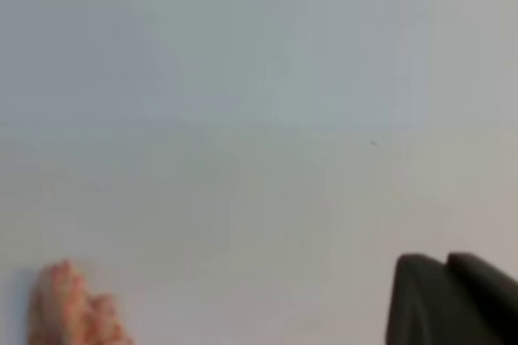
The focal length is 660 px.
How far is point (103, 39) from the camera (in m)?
0.587
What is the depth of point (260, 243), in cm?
52.3
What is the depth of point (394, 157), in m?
0.622
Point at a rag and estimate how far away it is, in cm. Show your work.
Location: (74, 329)
Endpoints: (27, 316), (118, 316)
Span in the image = 118 - 27 = 91 px
Real span: about 6.2 cm
Depth = focal length * real span / span in the image = 660 * 6.2 / 91 = 45.0 cm
